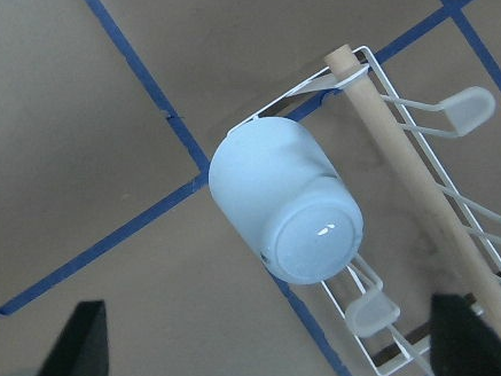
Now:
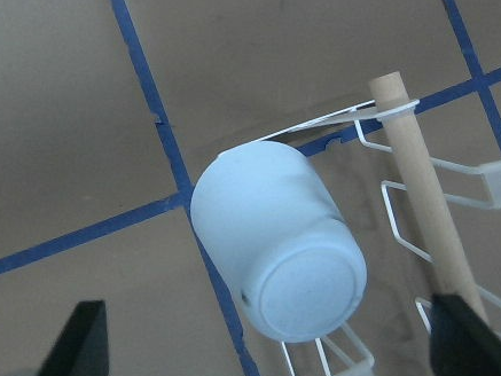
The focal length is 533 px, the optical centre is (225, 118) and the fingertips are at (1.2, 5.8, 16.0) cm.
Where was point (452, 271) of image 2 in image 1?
[426, 200]
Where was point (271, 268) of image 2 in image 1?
[278, 229]
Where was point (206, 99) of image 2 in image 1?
[205, 85]
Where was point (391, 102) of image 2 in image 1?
[346, 72]
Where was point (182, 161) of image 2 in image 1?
[198, 145]
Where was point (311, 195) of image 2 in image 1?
[302, 159]
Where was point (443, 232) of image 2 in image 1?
[411, 169]
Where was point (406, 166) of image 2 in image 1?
[370, 122]
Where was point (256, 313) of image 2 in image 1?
[276, 267]
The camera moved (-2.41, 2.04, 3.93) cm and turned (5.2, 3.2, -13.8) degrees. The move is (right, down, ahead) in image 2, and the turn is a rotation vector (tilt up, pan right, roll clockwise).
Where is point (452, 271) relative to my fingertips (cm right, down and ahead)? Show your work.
Match in image 1: (426, 200)
Lens distortion: small
Corrected for the turn = (426, 200) rotated by (-5.2, -3.2, 13.8) degrees = (366, 291)
Parallax in x = 366 - 452 = -86 px
Pixels from centre = 366 - 225 = 141 px
Depth = (focal length * move right - pixels from centre * move ahead) / parallax = (533 * (-2.41) - 141 * 3.93) / (-86) = (-1284.53 - 554.13) / (-86) = -1838.66 / (-86) = 21.4 cm
Right of the camera = (x - centre x) * depth / focal length = (452 - 225) * 21.4 / 533 = 9.1 cm
Down from the camera = (y - centre y) * depth / focal length = (271 - 118) * 21.4 / 533 = 6.1 cm
Offset = (right, down, depth) - fingertips = (9.1, 6.1, 21.4) - (1.2, 5.8, 16.0) = (7.9, 0.3, 5.4) cm
Between the fingers? no
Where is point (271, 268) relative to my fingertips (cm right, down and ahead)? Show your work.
Match in image 1: (278, 229)
Lens distortion: small
Corrected for the turn = (278, 229) rotated by (-5.2, -3.2, 13.8) degrees = (215, 286)
Parallax in x = 215 - 271 = -56 px
Pixels from centre = 215 - 225 = -10 px
Depth = (focal length * move right - pixels from centre * move ahead) / parallax = (533 * (-2.41) - (-10) * 3.93) / (-56) = (-1284.53 - (-39.3)) / (-56) = -1245.23 / (-56) = 22.2 cm
Right of the camera = (x - centre x) * depth / focal length = (271 - 225) * 22.2 / 533 = 1.9 cm
Down from the camera = (y - centre y) * depth / focal length = (268 - 118) * 22.2 / 533 = 6.2 cm
Offset = (right, down, depth) - fingertips = (1.9, 6.2, 22.2) - (1.2, 5.8, 16.0) = (0.7, 0.4, 6.2) cm
Between the fingers? no
